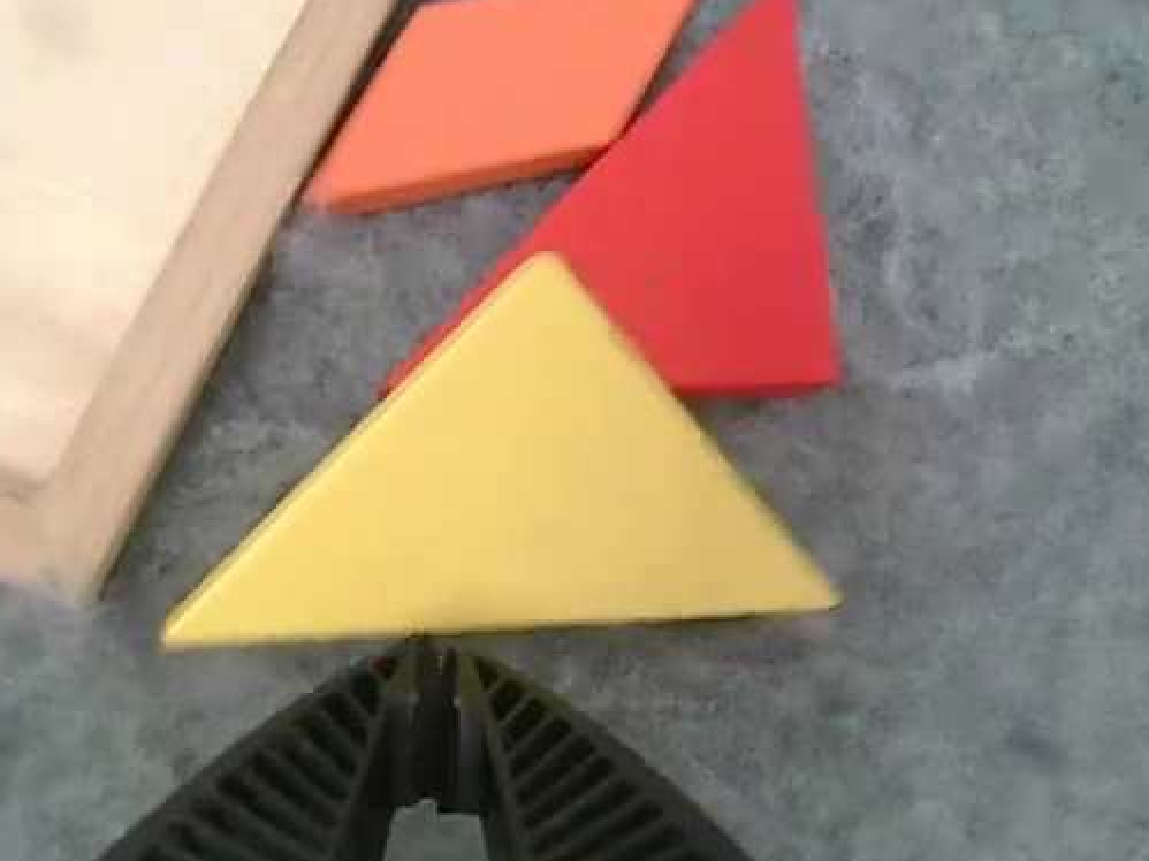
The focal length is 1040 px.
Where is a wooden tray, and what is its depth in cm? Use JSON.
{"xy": [33, 164], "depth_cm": 13.7}
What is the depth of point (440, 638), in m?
0.145
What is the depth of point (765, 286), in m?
0.156
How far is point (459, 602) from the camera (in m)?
0.140
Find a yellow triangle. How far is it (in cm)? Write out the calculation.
Pixel: (530, 486)
Endpoints: (482, 305), (501, 627)
Apparent span = sqrt((501 - 482)**2 + (627 - 305)**2) = 323 px
Actual span ~ 4.3 cm
Distance = focal length * actual span / apparent span = 1040 * 4.3 / 323 = 13.8 cm
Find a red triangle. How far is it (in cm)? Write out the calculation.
Pixel: (694, 226)
Endpoints: (583, 177), (803, 390)
Apparent span = sqrt((803 - 583)**2 + (390 - 177)**2) = 306 px
Actual span ~ 4.5 cm
Distance = focal length * actual span / apparent span = 1040 * 4.5 / 306 = 15.3 cm
